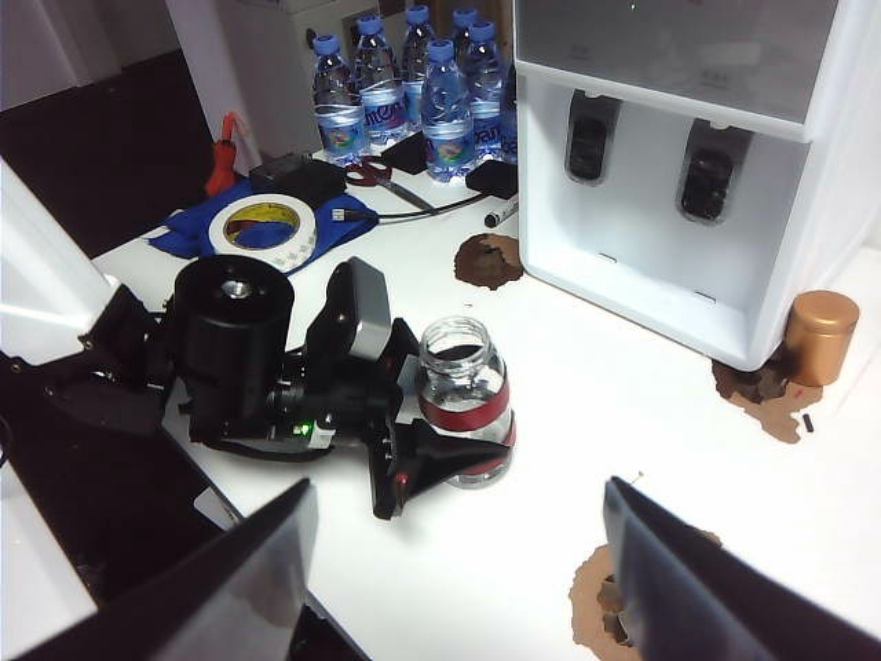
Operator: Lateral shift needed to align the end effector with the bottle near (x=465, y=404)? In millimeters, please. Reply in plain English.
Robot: The left/right displacement of the bottle near (x=465, y=404) relative to the tool tip is 15 millimeters to the right.
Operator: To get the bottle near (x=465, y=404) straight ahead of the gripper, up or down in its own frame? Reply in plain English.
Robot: In the gripper's own frame, pointing straight at the bottle near (x=465, y=404) requires the gripper to move down.
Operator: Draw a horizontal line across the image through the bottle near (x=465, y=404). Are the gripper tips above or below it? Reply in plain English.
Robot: In the image, the gripper tips are below the bottle near (x=465, y=404).
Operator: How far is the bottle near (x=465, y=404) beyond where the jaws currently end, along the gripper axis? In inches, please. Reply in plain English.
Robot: The fingertips would come level with the bottle near (x=465, y=404) after a forward move of 10.2 inches.
